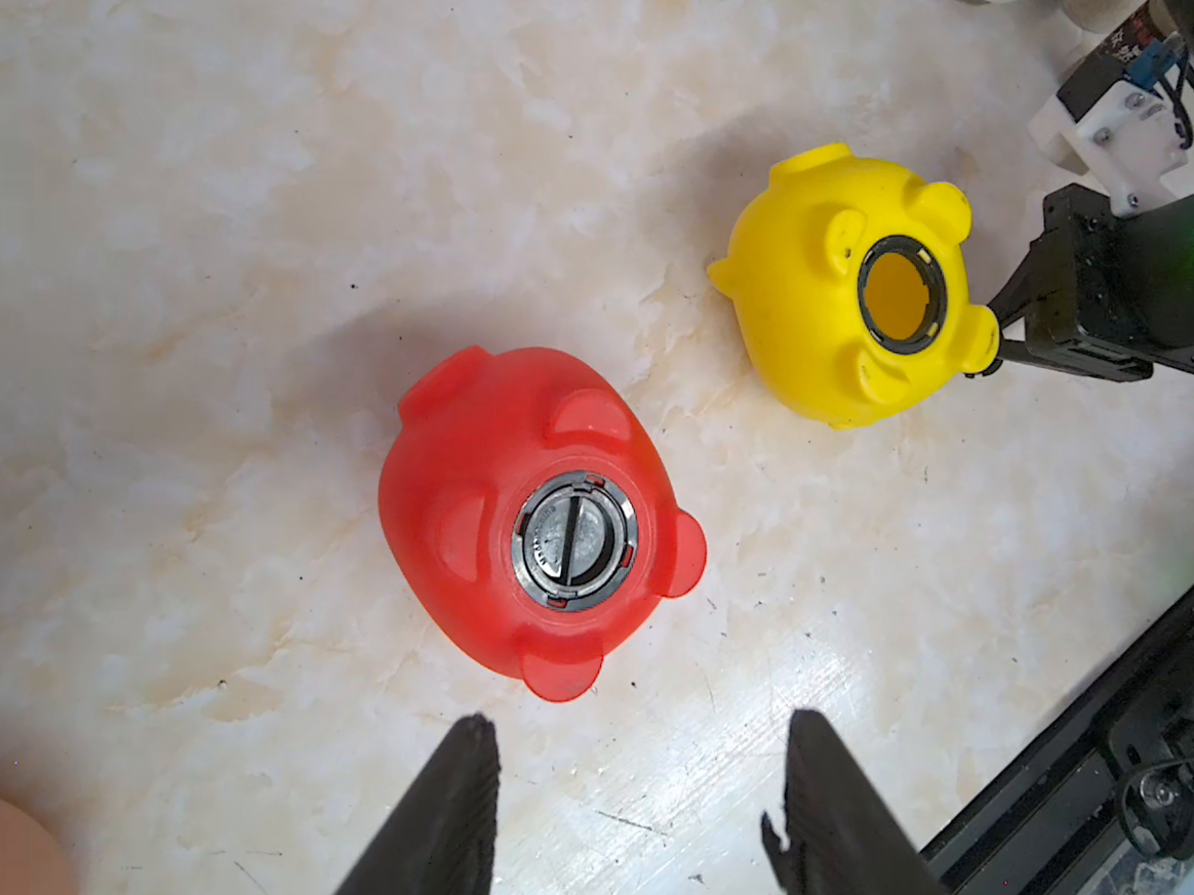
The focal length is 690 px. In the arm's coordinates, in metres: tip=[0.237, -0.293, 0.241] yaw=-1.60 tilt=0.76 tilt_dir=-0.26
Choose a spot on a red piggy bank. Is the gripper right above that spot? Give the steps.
Red piggy bank: pixel (539, 531)
Going straight down, the gripper lands at: (540, 652)
Offset right in the image ≈ -0.002 m
Offset up in the image ≈ 0.036 m
Image right, in the arm's axes = (cos(yaw), sin(yaw)) = (cos(-1.60), sin(-1.60)) = (-0.029, -1.000)
Image up, in the arm's axes = (-sin(yaw), cos(yaw)) = (1.000, -0.029)
Move = offset right × image right + offset up × image up = -0.002 × (-0.029, -1.000) + 0.036 × (1.000, -0.029) = (0.036, 0.001) m
Goal = tip + move = (0.237, -0.293) + (0.036, 0.001) = (0.273, -0.292) m
Distance to move = √(0.036² + 0.001²) = 0.036 m
Lined up (within 0.02 m)? 0.036 ≥ 0.02, so no
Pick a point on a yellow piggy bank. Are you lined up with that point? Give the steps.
Yellow piggy bank: pixel (840, 275)
Going straight down, the gripper lands at: (540, 652)
Offset right in the image ≈ 0.111 m
Offset up in the image ≈ 0.128 m
Image right, in the arm's axes = (cos(yaw), sin(yaw)) = (cos(-1.60), sin(-1.60)) = (-0.029, -1.000)
Image up, in the arm's axes = (-sin(yaw), cos(yaw)) = (1.000, -0.029)
Move = offset right × image right + offset up × image up = 0.111 × (-0.029, -1.000) + 0.128 × (1.000, -0.029) = (0.125, -0.115) m
Goal = tip + move = (0.237, -0.293) + (0.125, -0.115) = (0.362, -0.408) m
Distance to move = √(0.125² + (-0.115)²) = 0.170 m
Lined up (within 0.02 m)? 0.170 ≥ 0.02, so no
